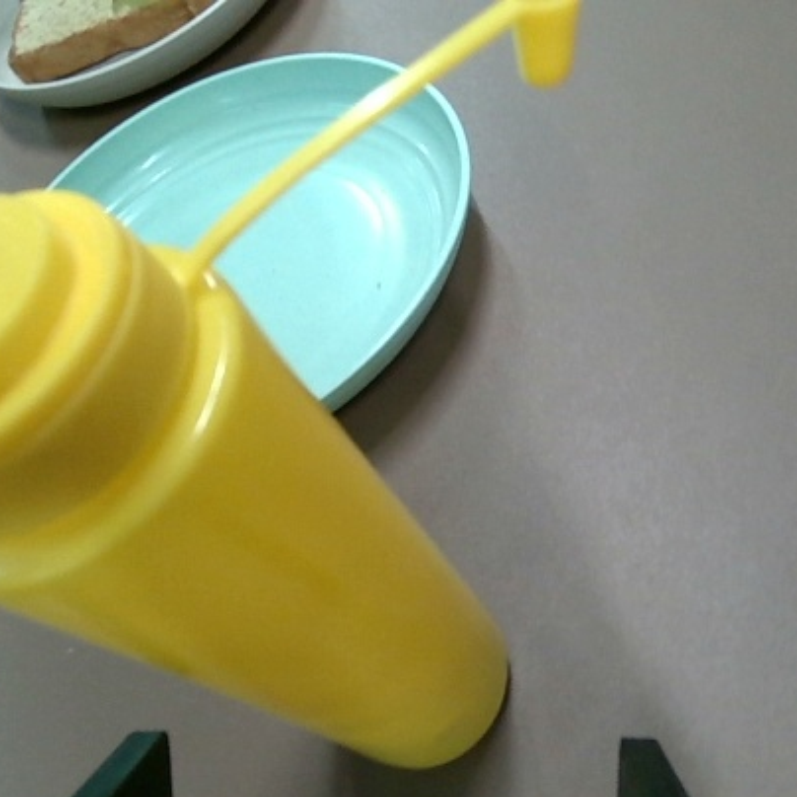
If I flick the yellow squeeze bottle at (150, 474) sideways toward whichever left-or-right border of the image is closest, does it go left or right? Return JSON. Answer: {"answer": "left"}
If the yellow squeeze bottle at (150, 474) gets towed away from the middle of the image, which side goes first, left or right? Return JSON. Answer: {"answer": "left"}
